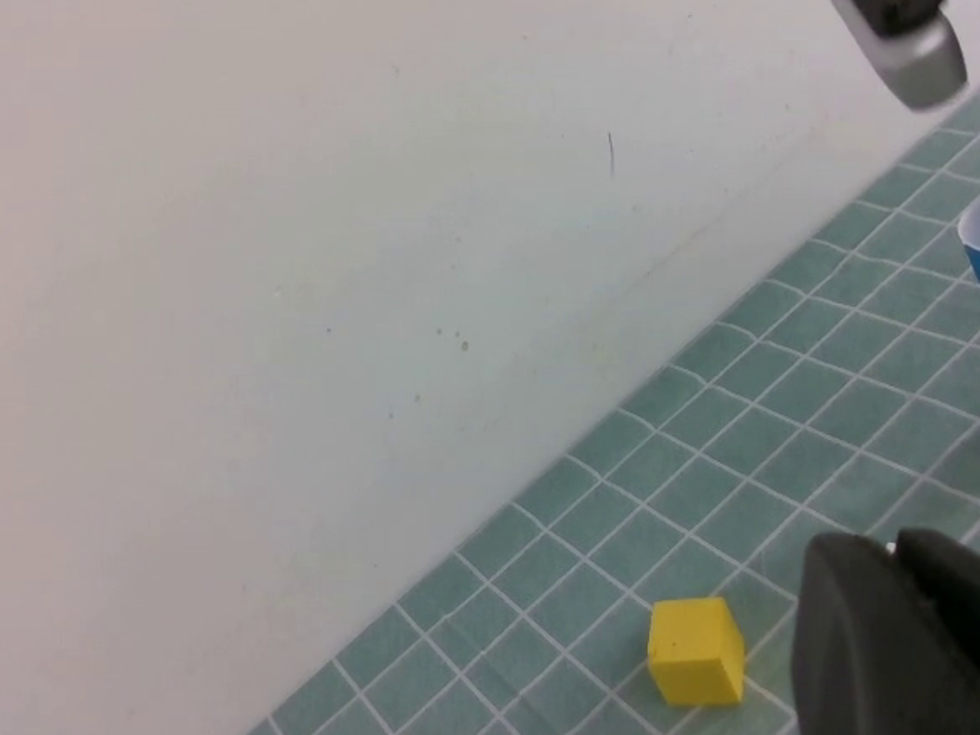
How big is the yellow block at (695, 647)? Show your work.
True span ≈ 4.9 cm
Opposite edges: (695, 599), (695, 703)
Apparent span = 703 - 599 = 104 px
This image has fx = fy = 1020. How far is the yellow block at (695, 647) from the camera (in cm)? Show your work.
Distance from the camera = focal length · true span / apparent span = 1020 · 4.9 / 104 = 48.1 cm
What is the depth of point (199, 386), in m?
0.546
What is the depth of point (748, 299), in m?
0.745
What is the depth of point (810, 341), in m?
0.678
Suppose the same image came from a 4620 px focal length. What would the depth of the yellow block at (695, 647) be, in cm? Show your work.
Distance from the camera = focal length · true span / apparent span = 4620 · 4.9 / 104 = 217.7 cm
